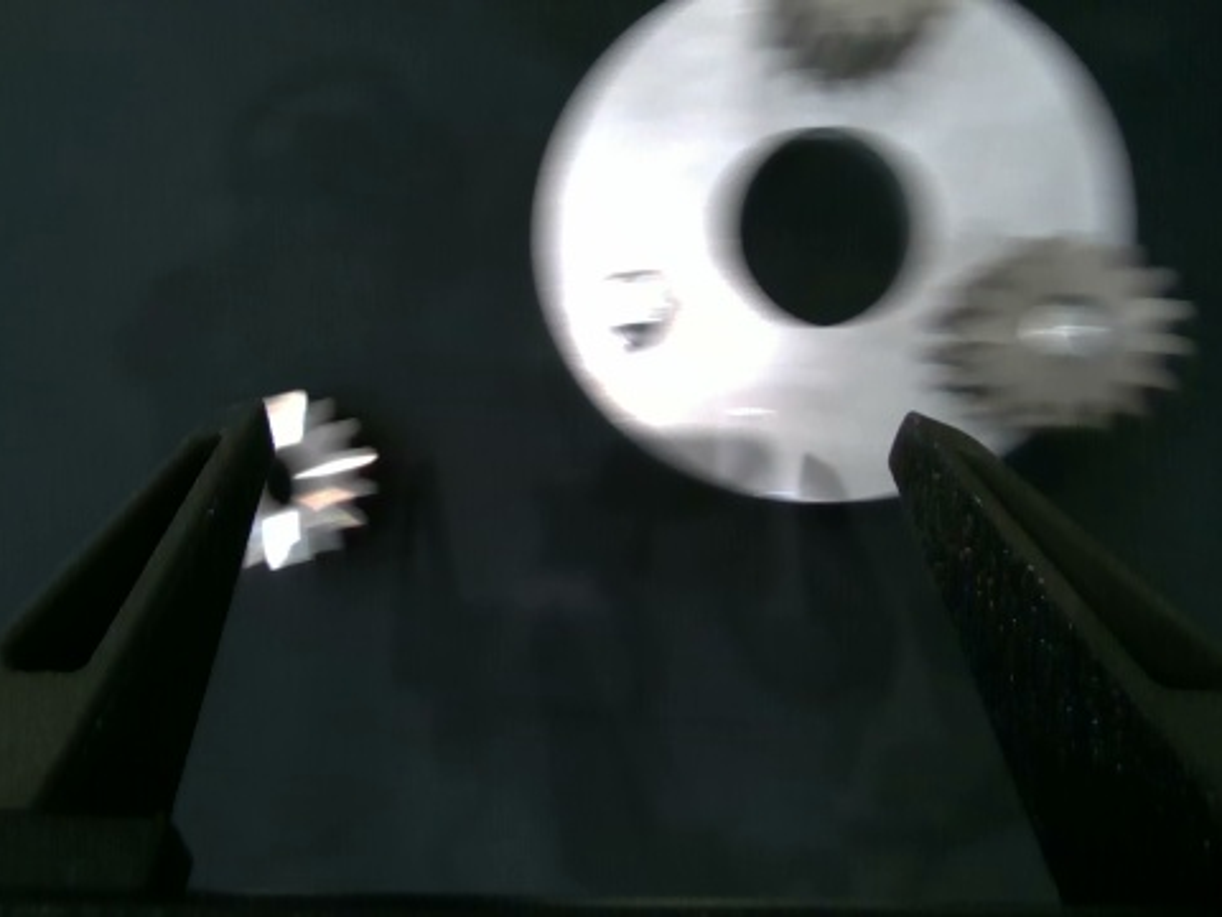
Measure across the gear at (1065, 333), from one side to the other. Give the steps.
True size: about 4.0 cm
Opposite edges: (1065, 240), (1065, 426)
Apparent size = 426 - 240 = 186 px
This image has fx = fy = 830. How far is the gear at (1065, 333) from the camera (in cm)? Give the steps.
Depth = focal length * true size / apparent size = 830 * 4.0 / 186 = 17.8 cm
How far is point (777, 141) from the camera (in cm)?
21.1
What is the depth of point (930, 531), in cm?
11.8
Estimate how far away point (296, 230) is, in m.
0.23
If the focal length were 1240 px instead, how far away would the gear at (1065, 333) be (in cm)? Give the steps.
Depth = focal length * true size / apparent size = 1240 * 4.0 / 186 = 26.7 cm
